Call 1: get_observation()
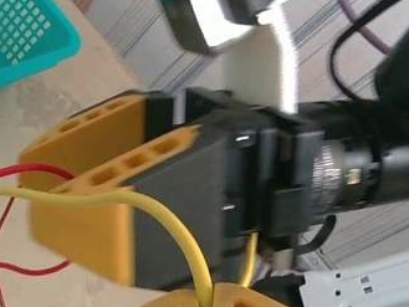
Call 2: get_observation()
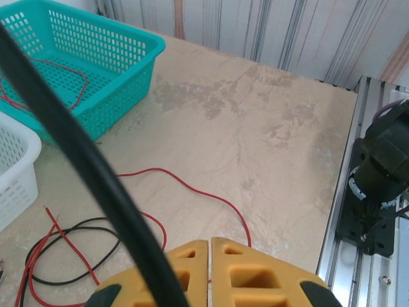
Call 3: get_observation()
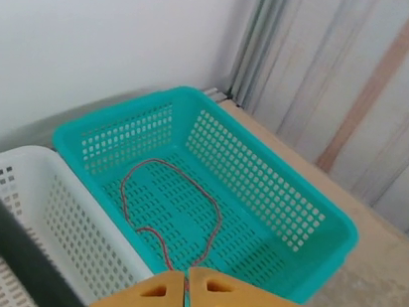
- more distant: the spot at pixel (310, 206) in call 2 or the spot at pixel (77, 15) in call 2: the spot at pixel (77, 15) in call 2
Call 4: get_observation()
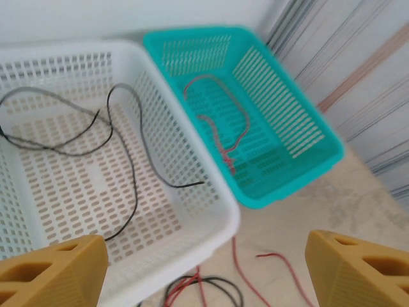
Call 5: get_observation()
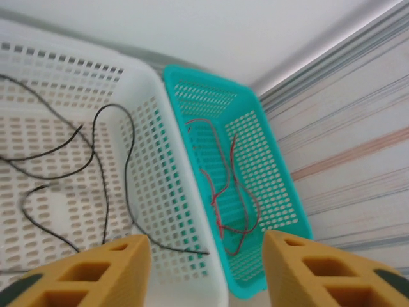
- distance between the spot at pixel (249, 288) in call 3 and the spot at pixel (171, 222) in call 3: 49 centimeters
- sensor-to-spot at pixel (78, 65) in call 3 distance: 59 centimeters
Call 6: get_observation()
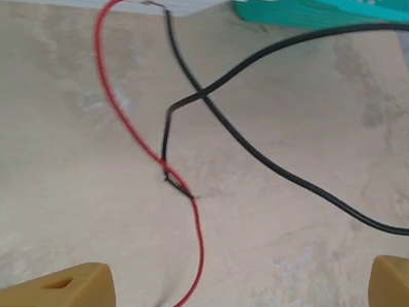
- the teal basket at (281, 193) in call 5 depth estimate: 51 centimeters
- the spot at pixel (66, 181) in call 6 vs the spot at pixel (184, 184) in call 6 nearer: the spot at pixel (66, 181) in call 6
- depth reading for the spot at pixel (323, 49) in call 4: 67 centimeters
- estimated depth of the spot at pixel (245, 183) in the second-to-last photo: 55 centimeters
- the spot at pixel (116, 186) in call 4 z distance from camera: 38 centimeters
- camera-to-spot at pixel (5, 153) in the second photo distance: 38 centimeters
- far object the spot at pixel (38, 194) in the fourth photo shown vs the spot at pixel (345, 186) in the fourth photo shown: the spot at pixel (345, 186) in the fourth photo shown
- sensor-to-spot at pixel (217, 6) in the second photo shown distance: 65 centimeters
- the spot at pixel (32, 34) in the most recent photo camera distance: 30 centimeters
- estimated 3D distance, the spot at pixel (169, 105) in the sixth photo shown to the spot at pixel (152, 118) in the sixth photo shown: 2 centimeters
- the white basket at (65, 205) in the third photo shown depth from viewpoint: 46 centimeters
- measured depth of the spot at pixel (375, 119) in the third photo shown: 71 centimeters
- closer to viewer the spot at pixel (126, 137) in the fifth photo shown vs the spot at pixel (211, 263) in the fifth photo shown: the spot at pixel (211, 263) in the fifth photo shown
